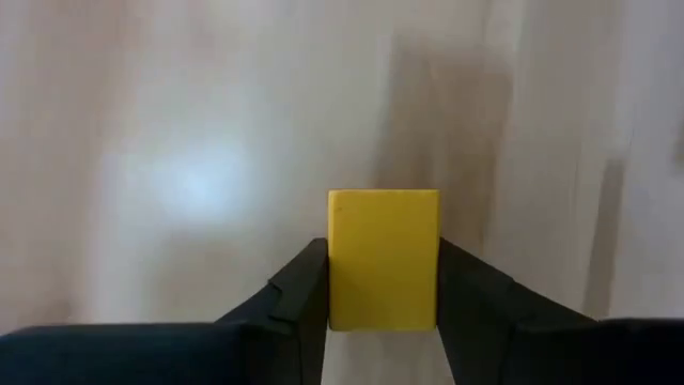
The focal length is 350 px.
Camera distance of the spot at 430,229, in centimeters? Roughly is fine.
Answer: 9 cm
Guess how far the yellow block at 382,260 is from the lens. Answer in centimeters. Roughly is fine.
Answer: 9 cm
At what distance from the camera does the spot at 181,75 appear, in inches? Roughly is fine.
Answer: 4 in
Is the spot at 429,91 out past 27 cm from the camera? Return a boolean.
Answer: False
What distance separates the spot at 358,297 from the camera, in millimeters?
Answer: 92 mm
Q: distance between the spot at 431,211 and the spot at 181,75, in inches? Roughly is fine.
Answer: 4 in
